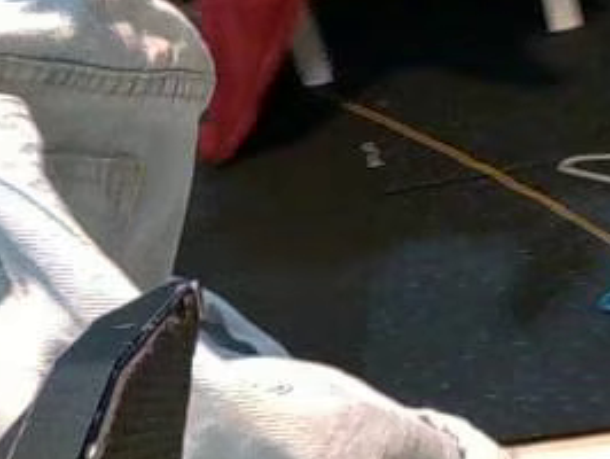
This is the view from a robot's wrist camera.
What distance is the spot at pixel <562, 203> from the camera at?
=> 122.5 centimetres
What's the depth of the spot at pixel <599, 338> in this frame?
=> 105.2 centimetres
Judge whether the spot at pixel <579, 242> lies more than 200 centimetres away from the camera. Write 1 for yes and 0 for no.
=> 0
